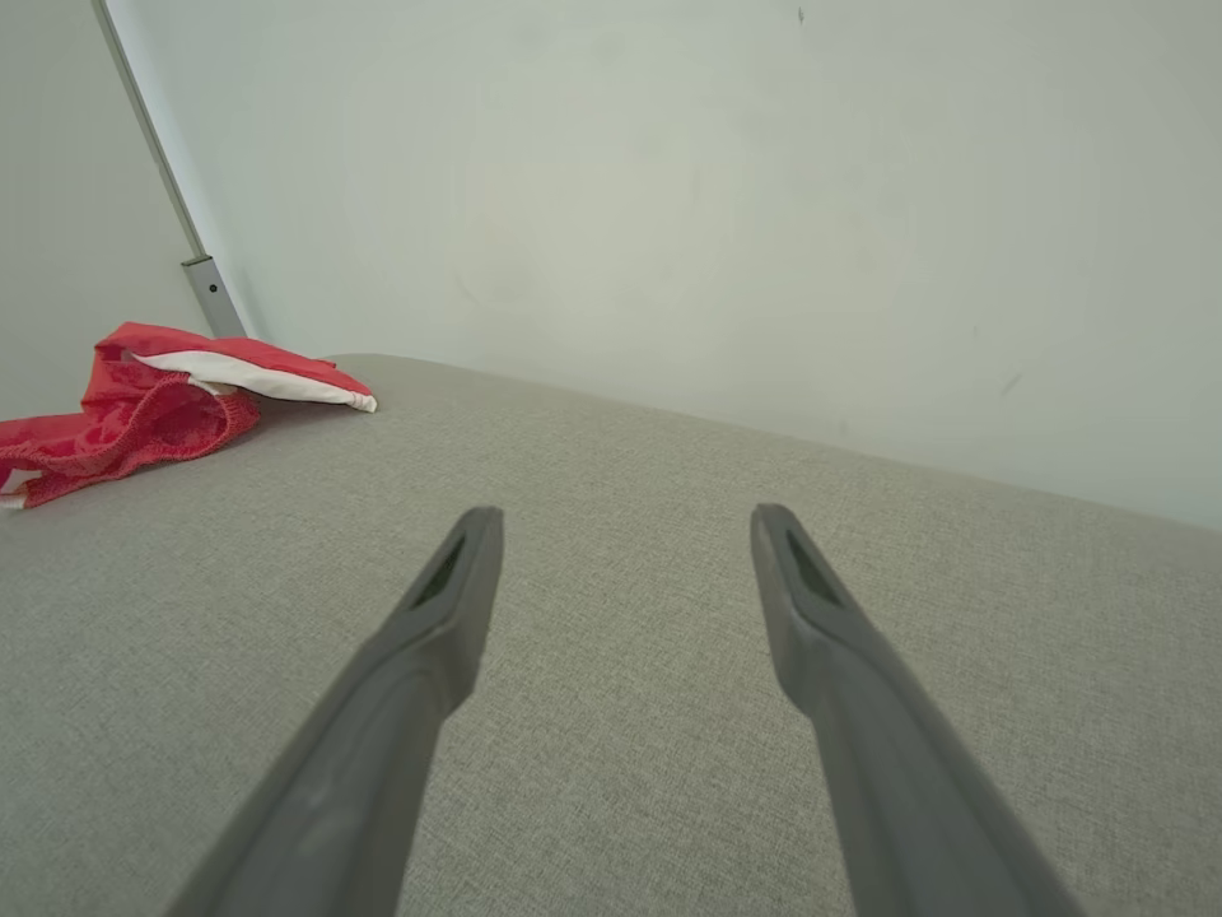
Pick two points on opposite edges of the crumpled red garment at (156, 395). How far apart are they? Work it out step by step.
True size ~ 9.4 cm
Opposite edges: (137, 324), (175, 461)
Size in pixels = sqrt((175 - 137)**2 + (461 - 324)**2) = 142 px
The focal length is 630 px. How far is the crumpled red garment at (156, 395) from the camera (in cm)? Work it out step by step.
Distance from the camera = focal length * true size / size in pixels = 630 * 9.4 / 142 = 41.7 cm
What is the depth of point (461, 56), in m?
0.56
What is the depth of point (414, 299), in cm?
75.7
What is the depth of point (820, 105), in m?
0.43
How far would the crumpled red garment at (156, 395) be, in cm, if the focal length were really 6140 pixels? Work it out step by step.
Distance from the camera = focal length * true size / size in pixels = 6140 * 9.4 / 142 = 406.5 cm
